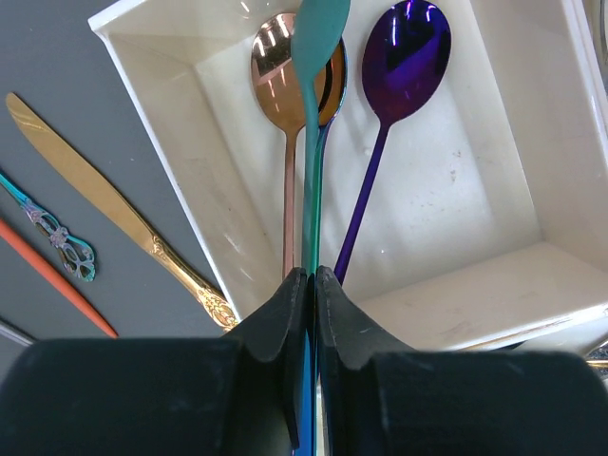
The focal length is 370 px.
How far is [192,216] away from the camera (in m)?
0.14

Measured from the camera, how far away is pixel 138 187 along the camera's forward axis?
22.3 centimetres

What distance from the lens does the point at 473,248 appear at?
200mm

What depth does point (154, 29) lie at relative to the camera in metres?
0.14

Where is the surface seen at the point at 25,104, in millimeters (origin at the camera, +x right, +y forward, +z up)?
(-169, 218, 74)

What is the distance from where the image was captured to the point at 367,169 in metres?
0.19

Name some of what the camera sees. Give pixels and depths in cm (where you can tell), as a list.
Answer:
- copper spoon (283, 66): 18.0 cm
- gold knife (114, 214): 22.8 cm
- purple spoon (404, 47): 16.4 cm
- teal spoon (316, 38)

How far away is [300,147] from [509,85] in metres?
0.10

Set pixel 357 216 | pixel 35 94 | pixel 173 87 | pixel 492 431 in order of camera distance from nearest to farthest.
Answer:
pixel 492 431
pixel 173 87
pixel 357 216
pixel 35 94

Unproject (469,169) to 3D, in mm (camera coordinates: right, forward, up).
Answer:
(83, 191, 31)

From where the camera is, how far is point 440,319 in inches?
6.62

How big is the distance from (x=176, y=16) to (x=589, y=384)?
0.533 feet

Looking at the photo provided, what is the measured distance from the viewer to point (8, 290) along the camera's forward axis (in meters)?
0.25

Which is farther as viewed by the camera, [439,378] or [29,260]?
[29,260]

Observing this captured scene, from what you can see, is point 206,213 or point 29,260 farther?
point 29,260

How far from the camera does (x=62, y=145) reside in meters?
0.22

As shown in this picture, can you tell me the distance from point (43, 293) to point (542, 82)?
30.9cm

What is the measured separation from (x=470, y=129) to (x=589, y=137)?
0.07 metres
